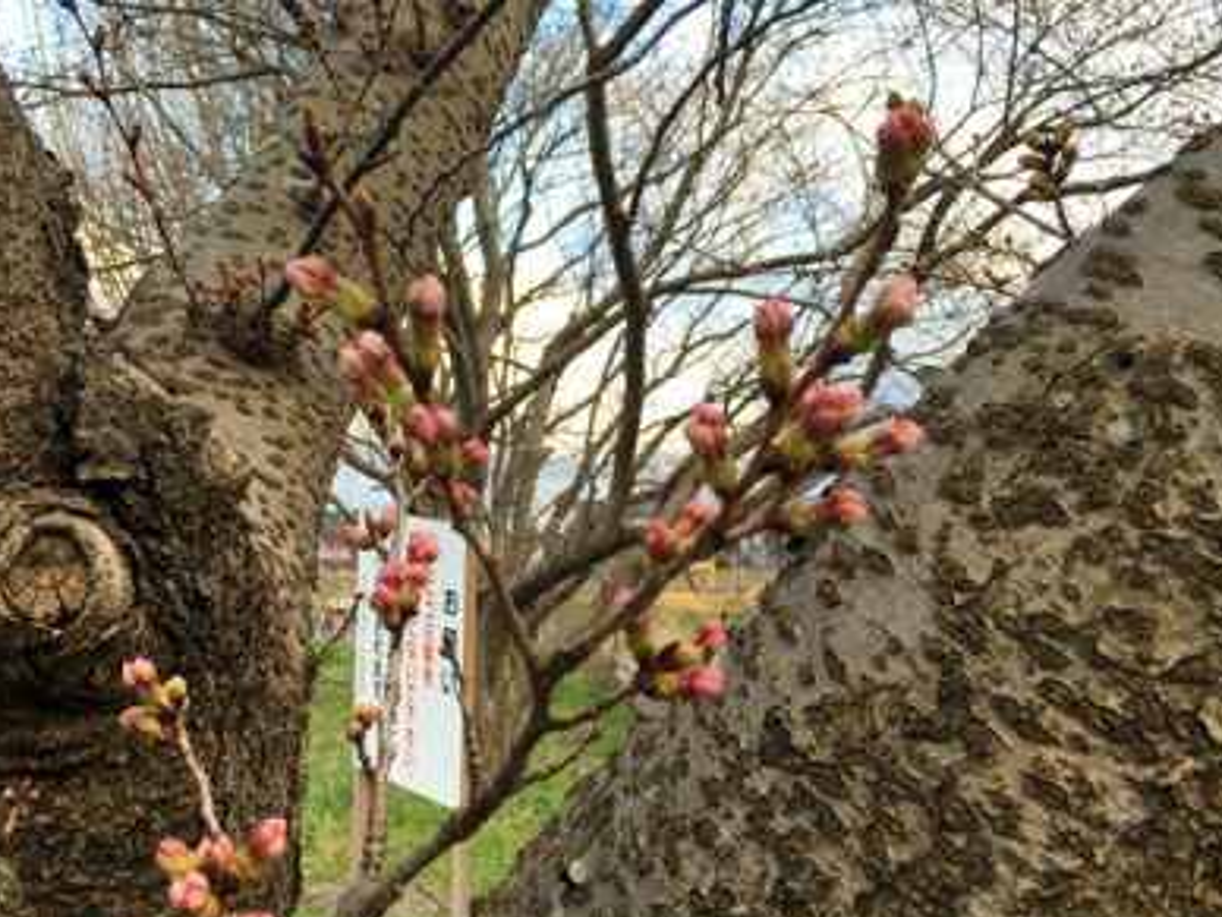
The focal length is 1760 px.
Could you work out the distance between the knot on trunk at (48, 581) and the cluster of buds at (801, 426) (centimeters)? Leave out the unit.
35.4
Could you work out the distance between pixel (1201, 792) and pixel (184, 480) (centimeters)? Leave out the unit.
40.6
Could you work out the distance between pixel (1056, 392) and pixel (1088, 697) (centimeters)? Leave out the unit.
10.9
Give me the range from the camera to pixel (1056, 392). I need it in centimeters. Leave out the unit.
60.0
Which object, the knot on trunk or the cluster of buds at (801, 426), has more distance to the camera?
knot on trunk
